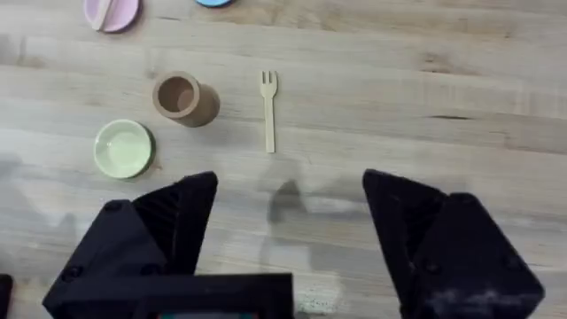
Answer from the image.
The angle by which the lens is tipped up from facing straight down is 6 degrees.
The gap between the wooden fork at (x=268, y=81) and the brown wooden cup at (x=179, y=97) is 2.2 in.
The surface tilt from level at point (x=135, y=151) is 6 degrees.
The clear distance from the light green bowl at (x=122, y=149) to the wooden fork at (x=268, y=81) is 5.9 in.
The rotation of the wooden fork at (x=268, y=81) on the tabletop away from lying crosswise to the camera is 89 degrees.
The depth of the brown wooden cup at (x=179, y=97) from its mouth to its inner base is 1.8 in.
